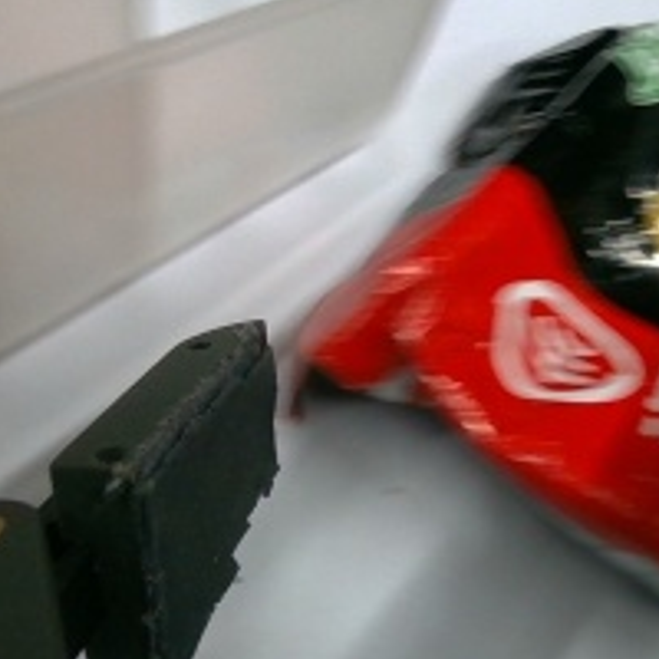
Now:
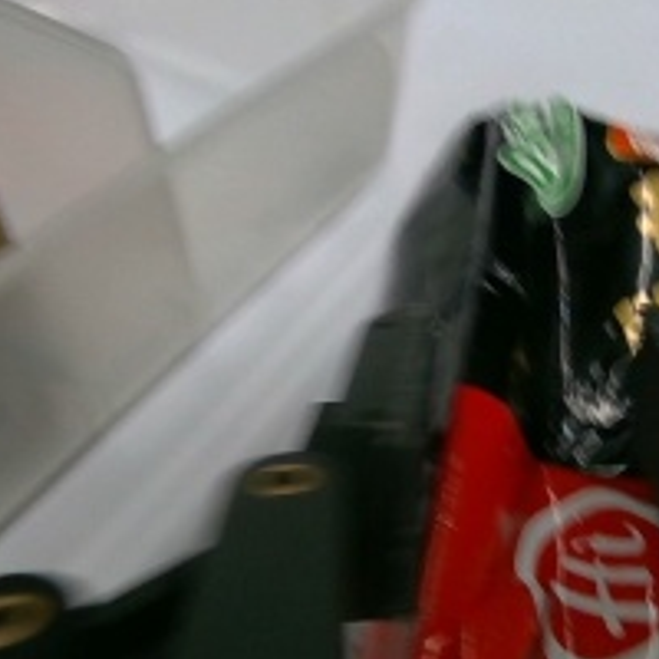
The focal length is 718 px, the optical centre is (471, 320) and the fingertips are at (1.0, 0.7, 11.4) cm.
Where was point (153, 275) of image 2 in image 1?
[103, 187]
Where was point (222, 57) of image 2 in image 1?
out of view
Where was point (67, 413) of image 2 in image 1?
out of view
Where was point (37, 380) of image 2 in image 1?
out of view
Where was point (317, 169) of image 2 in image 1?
[322, 110]
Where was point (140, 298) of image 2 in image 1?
[80, 210]
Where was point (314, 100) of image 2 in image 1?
[341, 33]
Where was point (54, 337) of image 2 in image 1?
out of view
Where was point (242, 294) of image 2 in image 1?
[202, 232]
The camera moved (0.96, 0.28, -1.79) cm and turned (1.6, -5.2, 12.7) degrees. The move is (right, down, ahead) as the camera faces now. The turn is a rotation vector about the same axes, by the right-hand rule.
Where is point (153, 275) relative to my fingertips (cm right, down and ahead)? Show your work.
In image 1: (103, 187)
Lens distortion: small
Without the rotation = (103, 187) rotated by (-1.6, 5.2, -12.7) degrees = (166, 286)
Disparity in x = 166 - 153 = 13 px
Pixels from centre = 166 - 471 = -305 px
Depth = (focal length · move right - pixels from centre · move ahead) / disparity = (718 · 0.96 - (-305) · (-1.79)) / 13 = (689.28 - 545.95) / 13 = 143.33 / 13 = 11.0 cm
Right of the camera = (x - centre x) · depth / focal length = (153 - 471) · 11.0 / 718 = -4.9 cm
Down from the camera = (y - centre y) · depth / focal length = (275 - 320) · 11.0 / 718 = -0.7 cm
From the fingertips = (right, down, depth) - fingertips = (-4.9, -0.7, 11.0) - (1.0, 0.7, 11.4) = (-5.9, -1.4, -0.4) cm
Between the fingers? no
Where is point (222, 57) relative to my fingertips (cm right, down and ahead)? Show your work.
In image 1: out of view, so can't triangulate
Depth ≈ 20.8 cm
Right of the camera = (x - centre x) · depth / focal length = (222 - 471) · 20.8 / 718 = -7.2 cm
Down from the camera = (y - centre y) · depth / focal length = (57 - 320) · 20.8 / 718 = -7.6 cm
From the fingertips = (right, down, depth) - fingertips = (-7.2, -7.6, 20.8) - (1.0, 0.7, 11.4) = (-8.2, -8.3, 9.4) cm
Between the fingers? no
